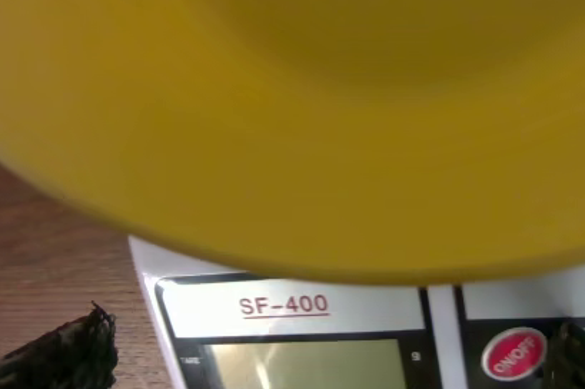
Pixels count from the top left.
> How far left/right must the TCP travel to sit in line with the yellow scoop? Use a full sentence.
The left/right displacement of the yellow scoop relative to the tool tip is 29 mm left.
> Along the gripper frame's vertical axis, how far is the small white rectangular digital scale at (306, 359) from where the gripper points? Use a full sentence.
The gripper's vertical error to the small white rectangular digital scale, expressed in its own frame, is 17 mm down.
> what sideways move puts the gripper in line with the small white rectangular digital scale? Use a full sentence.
Measured left/right from the fingertips, the small white rectangular digital scale sits 7 mm left.
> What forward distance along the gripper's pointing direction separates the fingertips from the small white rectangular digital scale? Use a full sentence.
The along-axis distance from the fingertips to the small white rectangular digital scale works out to 12 mm.
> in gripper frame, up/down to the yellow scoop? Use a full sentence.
The gripper's vertical error to the yellow scoop, expressed in its own frame, is 61 mm up.
